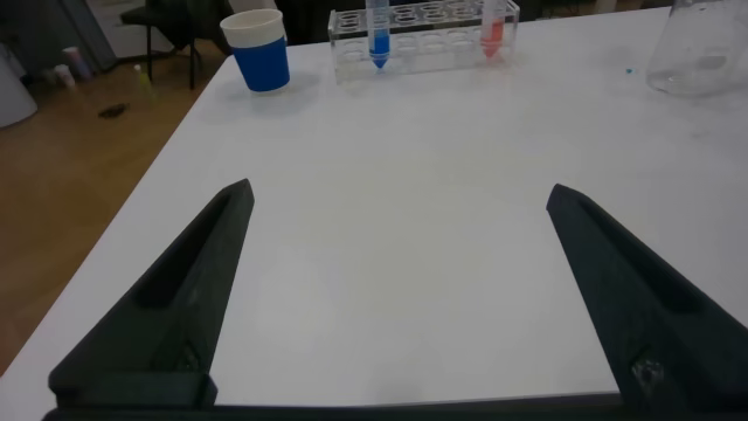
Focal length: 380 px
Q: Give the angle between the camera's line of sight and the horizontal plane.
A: About 44 degrees
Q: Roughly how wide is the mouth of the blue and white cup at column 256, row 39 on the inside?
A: About 6.4cm
